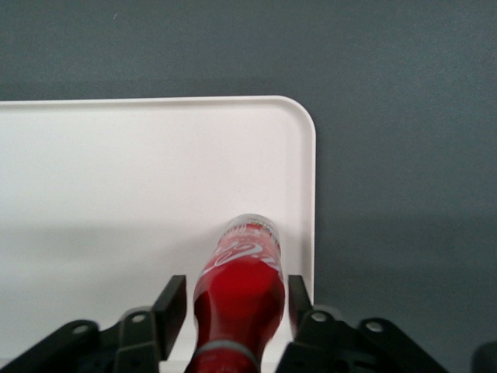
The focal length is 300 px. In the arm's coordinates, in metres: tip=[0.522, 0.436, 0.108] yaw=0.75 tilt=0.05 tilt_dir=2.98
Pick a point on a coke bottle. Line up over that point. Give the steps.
Coke bottle: at (237, 291)
Where the gripper would land: (233, 289)
Error right in the image ≈ 0.002 m
Error up in the image ≈ 0.002 m
Image right, in the arm's axes = (cos(yaw), sin(yaw)) = (cos(0.75), sin(0.75)) = (0.732, 0.682)
Image up, in the arm's axes = (-sin(yaw), cos(yaw)) = (-0.682, 0.732)
Move = error right * image right + error up * image up = 0.002 * (0.732, 0.682) + 0.002 * (-0.682, 0.732) = (0.000, 0.003) m
Goal = tip + move = (0.522, 0.436) + (0.000, 0.003) = (0.522, 0.439) m
Length of the move = sqrt(0.000^2 + 0.003^2) = 0.003 m
Already lined up (within 0.02 m)? 0.003 < 0.02, so yes
